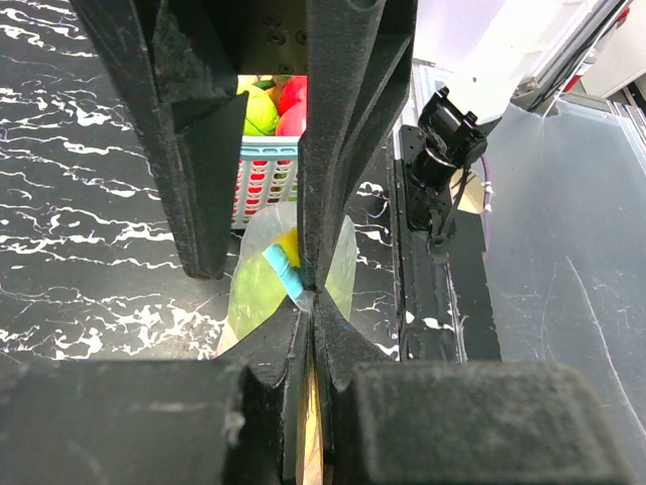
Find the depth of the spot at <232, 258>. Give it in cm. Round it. Roughly 46 centimetres
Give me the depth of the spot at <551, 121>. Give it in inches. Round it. Roughly 30 inches
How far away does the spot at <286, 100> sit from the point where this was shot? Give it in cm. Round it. Roughly 45 centimetres
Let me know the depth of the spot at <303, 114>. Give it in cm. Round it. Roughly 39 centimetres
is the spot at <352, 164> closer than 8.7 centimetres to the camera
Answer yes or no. No
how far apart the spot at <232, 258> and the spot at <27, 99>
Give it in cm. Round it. Roughly 35 centimetres
